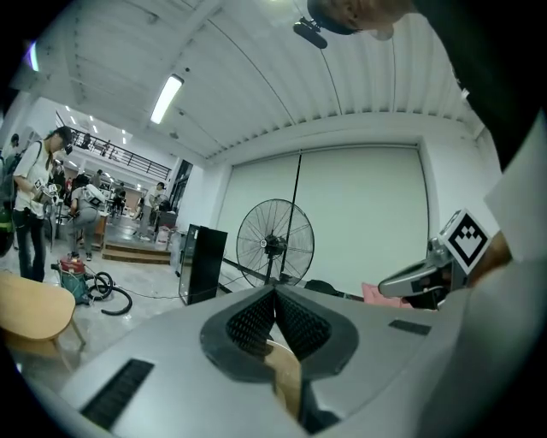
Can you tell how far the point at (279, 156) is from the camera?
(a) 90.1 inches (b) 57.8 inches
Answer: a
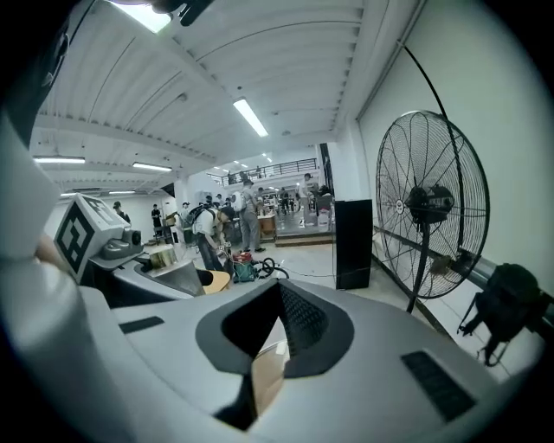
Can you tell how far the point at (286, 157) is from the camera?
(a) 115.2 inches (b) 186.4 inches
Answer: b
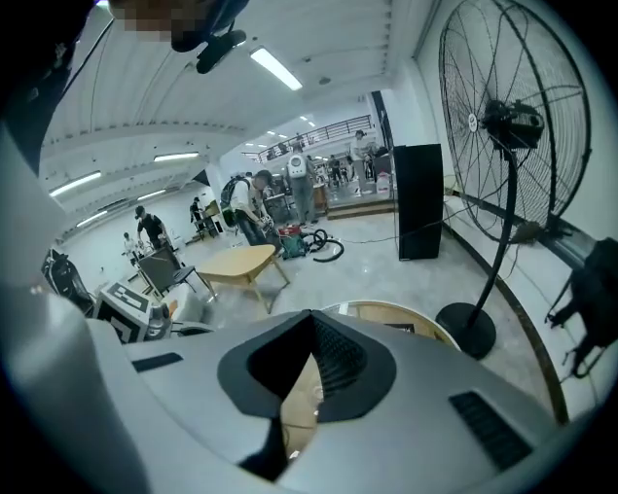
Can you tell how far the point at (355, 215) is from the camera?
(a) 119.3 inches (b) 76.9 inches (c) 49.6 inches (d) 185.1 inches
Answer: a
